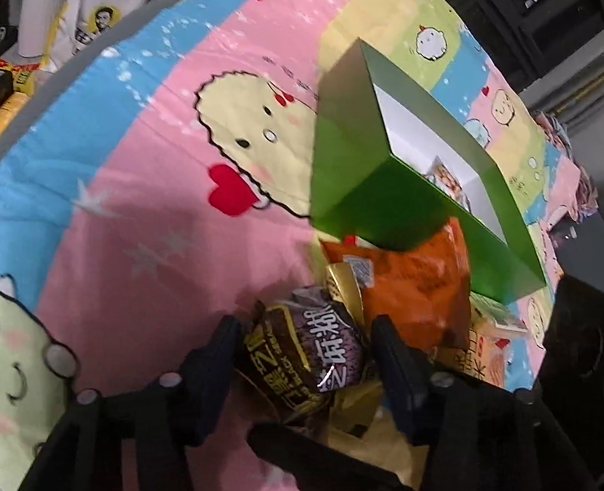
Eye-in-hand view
<question>Along the viewing direction, how far away is the point at (130, 287)?</question>
<answer>roughly 9.7cm</answer>
<question>Along the viewing direction, how far away is the point at (403, 12)?</question>
<answer>roughly 38.1cm</answer>
<question>Along the viewing direction, how far away is the point at (531, 245)?</question>
<answer>roughly 27.0cm</answer>
<question>Along the viewing direction, how far away is the point at (452, 96)?</question>
<answer>roughly 50.0cm</answer>
<question>Along the viewing direction, how far away is the point at (213, 469)?</question>
<answer>roughly 8.6cm</answer>
